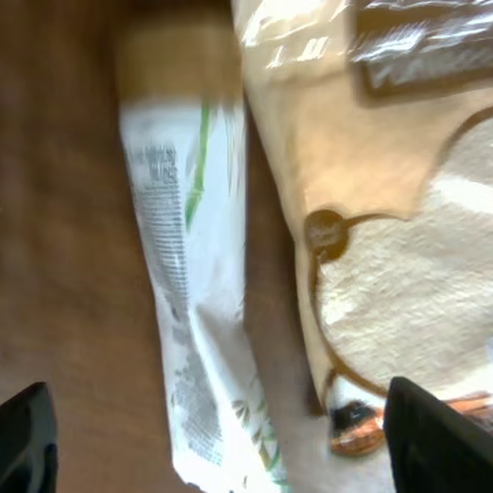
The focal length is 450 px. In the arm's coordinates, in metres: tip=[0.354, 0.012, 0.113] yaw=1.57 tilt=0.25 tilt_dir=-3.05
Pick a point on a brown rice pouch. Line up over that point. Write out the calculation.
Brown rice pouch: pixel (430, 103)
Where the gripper would land: (224, 295)
Error right in the picture ≈ 0.084 m
Error up in the picture ≈ 0.074 m
Picture right, in the arm's axes = (cos(yaw), sin(yaw)) = (cos(1.57), sin(1.57)) = (0.001, 1.000)
Picture up, in the arm's axes = (-sin(yaw), cos(yaw)) = (-1.000, 0.001)
Move = error right * picture right + error up * picture up = 0.084 * (0.001, 1.000) + 0.074 * (-1.000, 0.001) = (-0.074, 0.084) m
Target = tip + move = (0.354, 0.012) + (-0.074, 0.084) = (0.280, 0.096) m
Length of the move = sqrt((-0.074)^2 + 0.084^2) = 0.112 m
Already lined up (within 0.02 m)? 0.112 >= 0.02, so no
